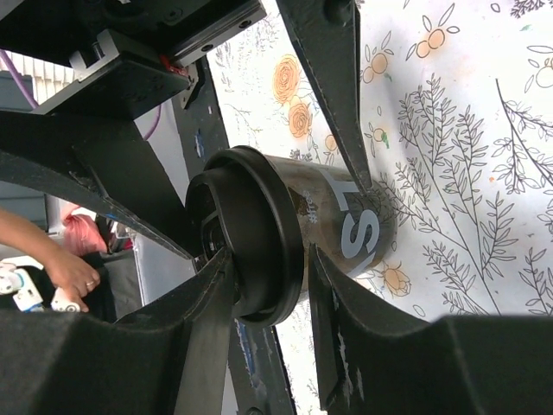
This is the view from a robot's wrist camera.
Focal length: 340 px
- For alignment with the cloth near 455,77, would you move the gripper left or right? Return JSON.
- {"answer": "right"}
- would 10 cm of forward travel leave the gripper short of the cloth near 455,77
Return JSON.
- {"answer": false}
